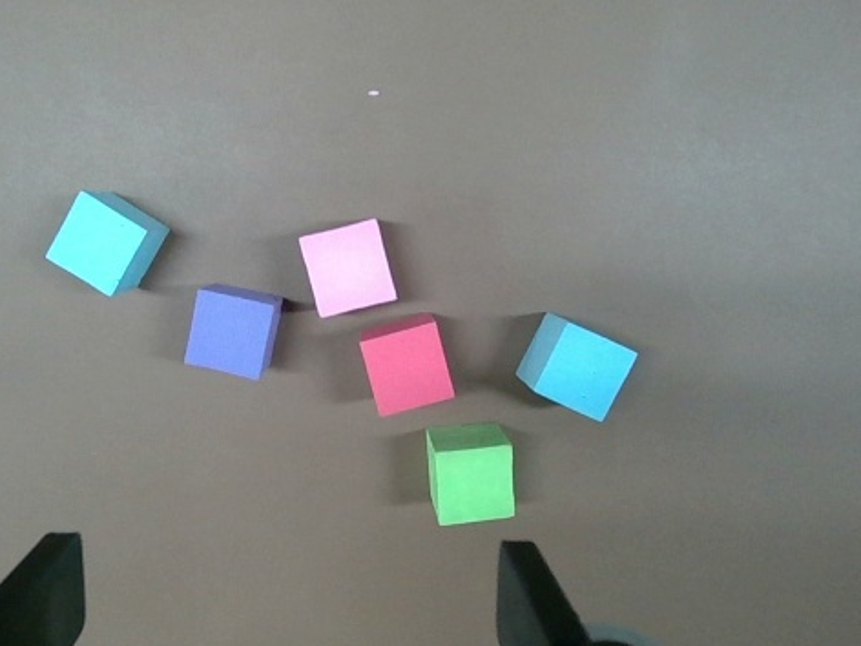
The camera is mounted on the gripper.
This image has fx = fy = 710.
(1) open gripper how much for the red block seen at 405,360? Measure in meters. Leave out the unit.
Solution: 0.058
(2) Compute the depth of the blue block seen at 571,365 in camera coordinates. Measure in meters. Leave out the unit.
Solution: 0.533
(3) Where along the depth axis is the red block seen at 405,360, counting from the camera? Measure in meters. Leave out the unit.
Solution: 0.539
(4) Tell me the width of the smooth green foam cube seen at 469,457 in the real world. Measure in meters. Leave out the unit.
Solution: 0.063
